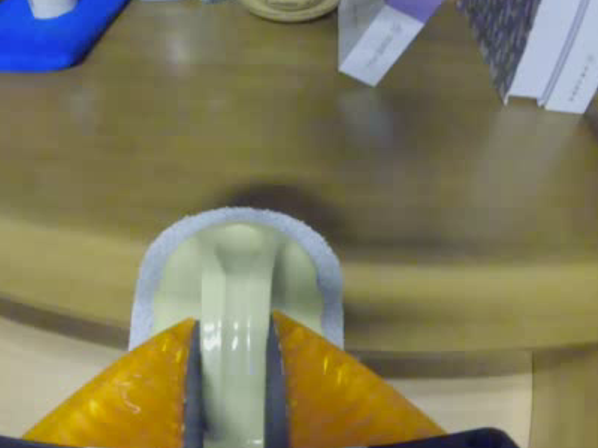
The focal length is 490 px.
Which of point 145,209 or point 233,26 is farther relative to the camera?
point 233,26

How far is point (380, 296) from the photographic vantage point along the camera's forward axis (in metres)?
0.229

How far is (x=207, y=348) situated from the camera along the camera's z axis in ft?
0.462

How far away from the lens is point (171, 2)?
15.09 inches

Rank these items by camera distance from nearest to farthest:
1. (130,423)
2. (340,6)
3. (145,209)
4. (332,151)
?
1. (130,423)
2. (145,209)
3. (332,151)
4. (340,6)

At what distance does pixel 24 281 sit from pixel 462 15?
1.346ft

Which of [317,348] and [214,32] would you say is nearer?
[317,348]

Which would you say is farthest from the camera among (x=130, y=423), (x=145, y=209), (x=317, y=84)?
(x=317, y=84)

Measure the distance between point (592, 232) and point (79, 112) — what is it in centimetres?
33.5

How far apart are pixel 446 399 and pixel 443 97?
0.237 meters

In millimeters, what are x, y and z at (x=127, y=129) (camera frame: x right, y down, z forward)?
(-107, -67, 289)

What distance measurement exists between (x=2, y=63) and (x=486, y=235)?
0.370 m

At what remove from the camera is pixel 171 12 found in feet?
1.225

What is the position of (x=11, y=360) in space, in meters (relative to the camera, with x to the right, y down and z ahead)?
(-0.203, 0.125, 0.303)

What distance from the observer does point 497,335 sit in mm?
217

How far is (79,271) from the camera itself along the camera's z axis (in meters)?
0.228

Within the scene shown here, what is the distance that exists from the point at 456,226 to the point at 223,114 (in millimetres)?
162

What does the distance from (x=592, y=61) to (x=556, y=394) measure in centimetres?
25.0

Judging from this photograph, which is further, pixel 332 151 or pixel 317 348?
pixel 332 151

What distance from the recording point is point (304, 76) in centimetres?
32.4

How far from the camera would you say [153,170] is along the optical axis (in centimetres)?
27.0

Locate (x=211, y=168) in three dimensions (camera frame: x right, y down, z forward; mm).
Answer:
(-49, -36, 273)

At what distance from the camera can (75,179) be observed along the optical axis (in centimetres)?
26.2
